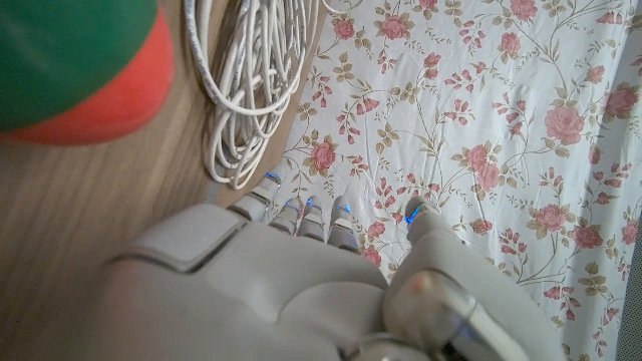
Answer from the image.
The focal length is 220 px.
[request] Let me know the depth of the surface at x=479, y=69. Give it in cm.
[reply] 53.6cm
[request] depth from camera for the surface at x=174, y=177
Give it in cm.
[reply] 16.2cm
[request] Where along the depth axis is the surface at x=447, y=49, counting from the camera (cm)?
[reply] 54.2cm
[request] Give me the direct distance from the surface at x=479, y=69 to the surface at x=447, y=49. Give it in cm.
[reply] 8.9cm
[request] Need depth of the surface at x=568, y=125 from the camera. Give it in cm.
[reply] 51.8cm
